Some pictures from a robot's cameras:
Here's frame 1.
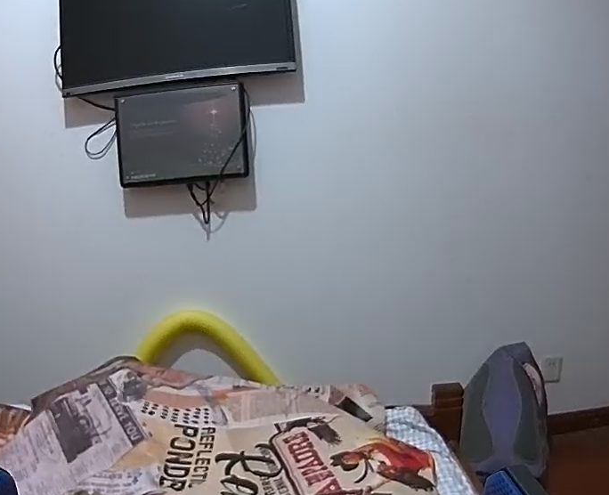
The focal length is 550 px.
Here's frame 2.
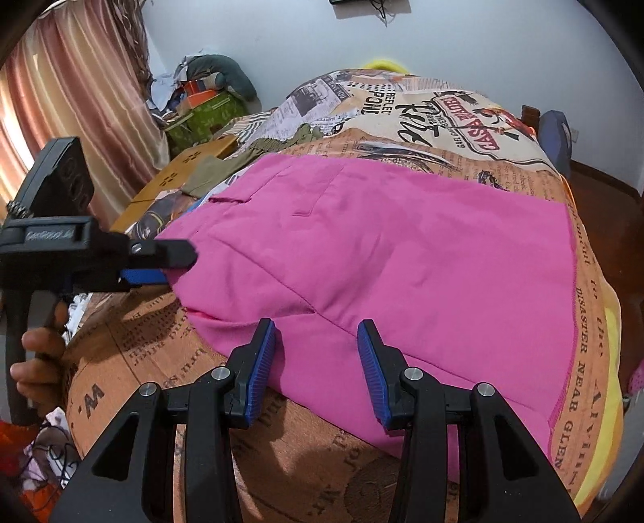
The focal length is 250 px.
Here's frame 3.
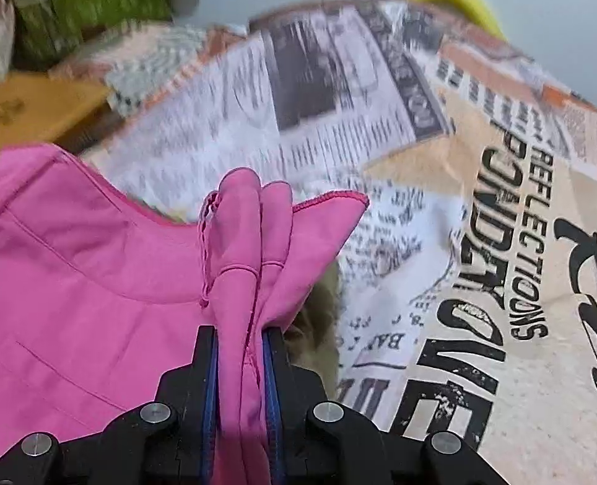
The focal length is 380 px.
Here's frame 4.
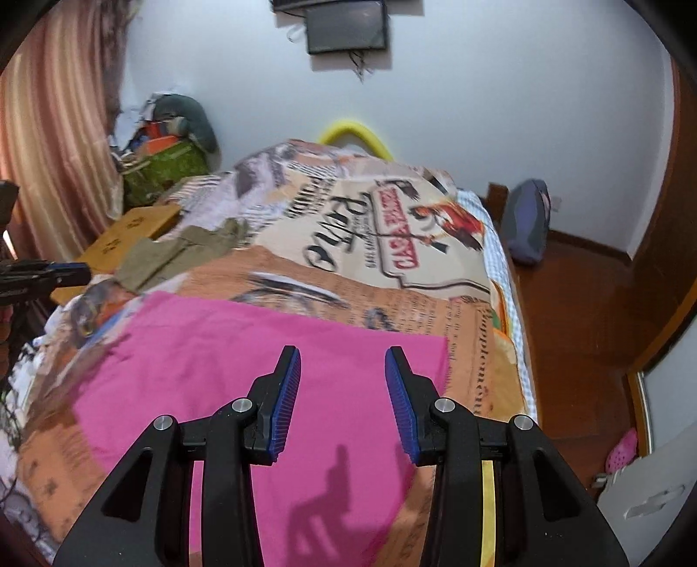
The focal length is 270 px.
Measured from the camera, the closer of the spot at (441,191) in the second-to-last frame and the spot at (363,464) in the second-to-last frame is the spot at (363,464) in the second-to-last frame.
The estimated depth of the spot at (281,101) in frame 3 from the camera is 1 foot.
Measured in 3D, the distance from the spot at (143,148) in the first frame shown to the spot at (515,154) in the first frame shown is 4 feet.
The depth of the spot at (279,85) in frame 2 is 4 feet.
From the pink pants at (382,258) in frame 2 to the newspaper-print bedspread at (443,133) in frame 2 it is 1 foot.
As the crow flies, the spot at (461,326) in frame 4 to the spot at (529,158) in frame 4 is 5 feet.
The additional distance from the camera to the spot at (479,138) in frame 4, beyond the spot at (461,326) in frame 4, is 3 feet.
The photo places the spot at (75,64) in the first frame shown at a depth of 5 feet.
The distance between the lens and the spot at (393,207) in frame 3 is 1 foot.
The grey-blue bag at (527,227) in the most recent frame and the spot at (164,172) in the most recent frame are 7 feet apart.
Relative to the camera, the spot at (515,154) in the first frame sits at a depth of 6 feet.
